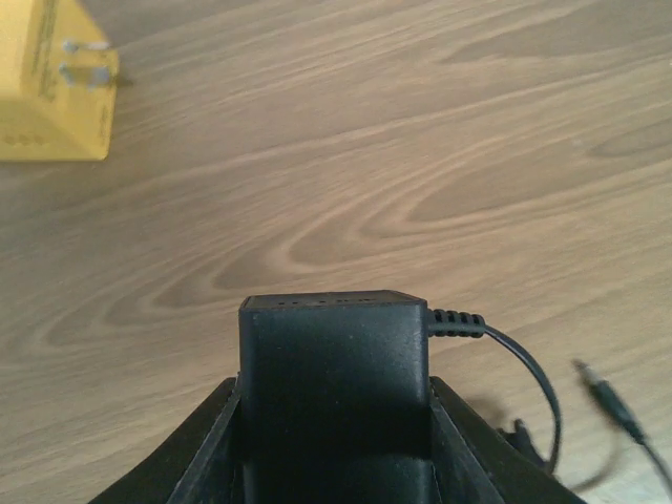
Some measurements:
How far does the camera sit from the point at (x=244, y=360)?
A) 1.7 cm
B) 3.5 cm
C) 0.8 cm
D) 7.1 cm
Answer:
D
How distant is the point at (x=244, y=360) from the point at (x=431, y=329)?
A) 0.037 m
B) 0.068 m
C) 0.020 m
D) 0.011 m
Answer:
A
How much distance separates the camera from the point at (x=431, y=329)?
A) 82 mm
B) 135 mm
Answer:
A
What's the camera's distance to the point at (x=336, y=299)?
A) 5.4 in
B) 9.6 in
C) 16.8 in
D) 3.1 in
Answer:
D
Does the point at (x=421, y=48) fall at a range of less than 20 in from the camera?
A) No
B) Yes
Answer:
B
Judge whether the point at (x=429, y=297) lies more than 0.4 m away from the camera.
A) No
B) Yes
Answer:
A
